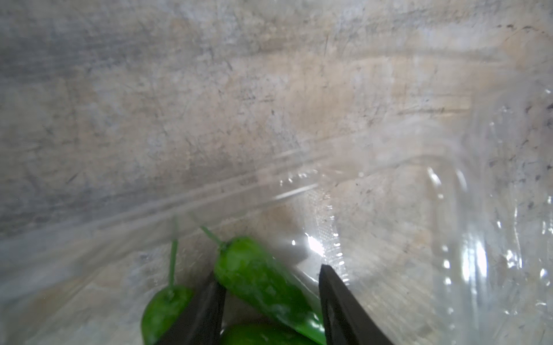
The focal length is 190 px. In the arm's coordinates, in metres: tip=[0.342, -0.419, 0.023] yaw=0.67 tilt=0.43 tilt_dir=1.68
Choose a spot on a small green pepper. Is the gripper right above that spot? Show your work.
Small green pepper: pixel (248, 271)
Spot straight below the gripper: (274, 277)
Offset right in the image: about -0.013 m
Offset up in the image: about 0.012 m
Image right, in the arm's axes = (cos(yaw), sin(yaw)) = (cos(0.67), sin(0.67)) = (0.784, 0.621)
Image up, in the arm's axes = (-sin(yaw), cos(yaw)) = (-0.621, 0.784)
Move = offset right * image right + offset up * image up = -0.013 * (0.784, 0.621) + 0.012 * (-0.621, 0.784) = (-0.018, 0.001) m
Goal = tip + move = (0.342, -0.419) + (-0.018, 0.001) = (0.324, -0.418) m
Distance to move = sqrt((-0.018)^2 + 0.001^2) = 0.018 m
Lined up (within 0.02 m)? 0.018 < 0.02, so yes
